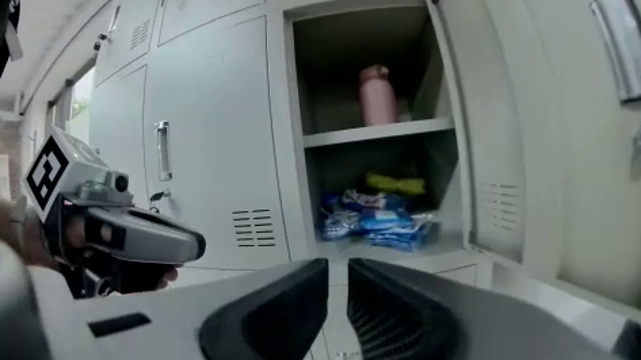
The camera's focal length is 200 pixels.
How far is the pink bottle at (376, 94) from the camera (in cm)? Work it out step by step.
True size ~ 7.3 cm
Edge pixels: (359, 97), (394, 92)
Size in pixels = sqrt((394 - 359)**2 + (97 - 92)**2) = 35 px
Depth = focal length * true size / size in pixels = 200 * 7.3 / 35 = 41.7 cm
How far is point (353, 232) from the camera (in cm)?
42.8
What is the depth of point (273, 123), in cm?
29.8
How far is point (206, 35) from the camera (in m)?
0.309
